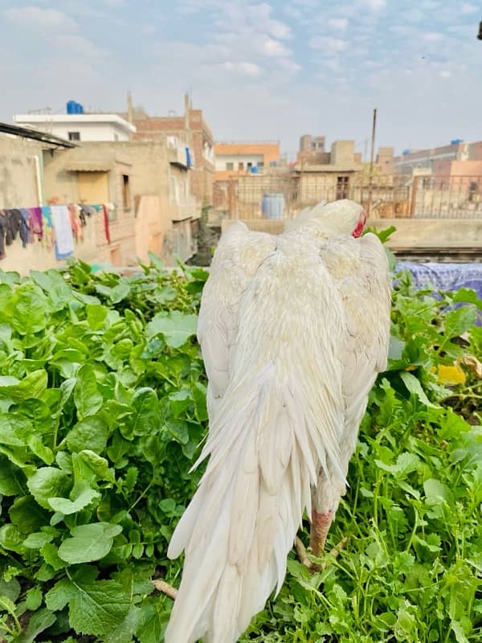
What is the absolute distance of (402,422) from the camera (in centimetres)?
211

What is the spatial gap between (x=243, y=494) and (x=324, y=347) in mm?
523

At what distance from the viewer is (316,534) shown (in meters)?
1.65

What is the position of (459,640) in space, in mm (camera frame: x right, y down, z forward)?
(602, 876, 1281)

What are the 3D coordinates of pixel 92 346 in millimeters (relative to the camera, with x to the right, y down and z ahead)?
(-720, 119, 2266)

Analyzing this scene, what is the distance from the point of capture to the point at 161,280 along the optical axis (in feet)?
11.3

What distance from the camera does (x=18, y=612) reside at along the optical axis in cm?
144

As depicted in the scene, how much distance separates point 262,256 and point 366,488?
1.02 meters

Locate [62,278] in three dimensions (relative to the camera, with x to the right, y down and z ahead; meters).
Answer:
(-1.11, -0.27, 2.90)

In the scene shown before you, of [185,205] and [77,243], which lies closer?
[77,243]

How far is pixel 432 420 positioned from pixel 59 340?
1.75 m

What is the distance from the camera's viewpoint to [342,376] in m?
1.47

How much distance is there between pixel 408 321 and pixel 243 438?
67.3 inches

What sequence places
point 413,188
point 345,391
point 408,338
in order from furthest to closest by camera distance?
point 413,188 → point 408,338 → point 345,391

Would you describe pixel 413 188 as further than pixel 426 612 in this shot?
Yes

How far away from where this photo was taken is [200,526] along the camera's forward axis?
103 cm

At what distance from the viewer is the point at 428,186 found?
41.2 ft

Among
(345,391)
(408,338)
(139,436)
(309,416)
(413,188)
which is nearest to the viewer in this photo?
(309,416)

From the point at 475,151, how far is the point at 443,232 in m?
30.5

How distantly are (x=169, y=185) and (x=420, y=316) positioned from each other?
64.7ft

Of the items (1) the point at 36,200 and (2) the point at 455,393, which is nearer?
(2) the point at 455,393

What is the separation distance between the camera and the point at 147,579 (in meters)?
1.57

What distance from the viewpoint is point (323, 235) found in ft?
6.93
